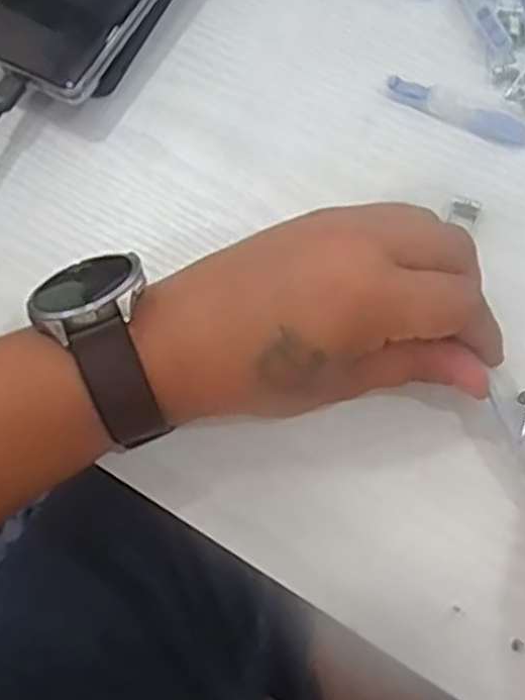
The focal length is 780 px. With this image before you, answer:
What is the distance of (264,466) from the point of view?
1.112 feet

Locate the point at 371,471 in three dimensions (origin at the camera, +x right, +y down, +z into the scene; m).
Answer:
(0.047, 0.051, 0.334)

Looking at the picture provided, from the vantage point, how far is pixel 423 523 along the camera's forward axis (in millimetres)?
327

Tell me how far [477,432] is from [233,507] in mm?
109

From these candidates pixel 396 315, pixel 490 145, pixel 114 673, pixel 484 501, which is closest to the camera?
pixel 396 315

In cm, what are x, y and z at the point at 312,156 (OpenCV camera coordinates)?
(2.5, -9.6, 38.3)

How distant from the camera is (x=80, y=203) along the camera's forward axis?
1.260 ft

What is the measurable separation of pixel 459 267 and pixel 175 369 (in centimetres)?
11.8

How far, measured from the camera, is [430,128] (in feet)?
1.25

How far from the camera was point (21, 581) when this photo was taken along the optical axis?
1.617 ft

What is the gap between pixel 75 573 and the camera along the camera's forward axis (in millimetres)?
484

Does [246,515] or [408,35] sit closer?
[246,515]

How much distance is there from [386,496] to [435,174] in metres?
0.16

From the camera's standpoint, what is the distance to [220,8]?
1.351ft

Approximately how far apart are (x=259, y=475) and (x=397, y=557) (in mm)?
66

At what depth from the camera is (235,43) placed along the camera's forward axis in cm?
40.5

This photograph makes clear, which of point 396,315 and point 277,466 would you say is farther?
point 277,466

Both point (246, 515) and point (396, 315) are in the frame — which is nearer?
point (396, 315)

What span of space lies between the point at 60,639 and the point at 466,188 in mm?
336

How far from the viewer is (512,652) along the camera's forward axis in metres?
0.31

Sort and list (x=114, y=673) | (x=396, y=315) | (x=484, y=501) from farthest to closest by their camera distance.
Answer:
(x=114, y=673), (x=484, y=501), (x=396, y=315)

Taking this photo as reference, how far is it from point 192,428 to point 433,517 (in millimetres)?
110

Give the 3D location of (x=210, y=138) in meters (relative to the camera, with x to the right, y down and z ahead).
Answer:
(-0.026, -0.107, 0.393)
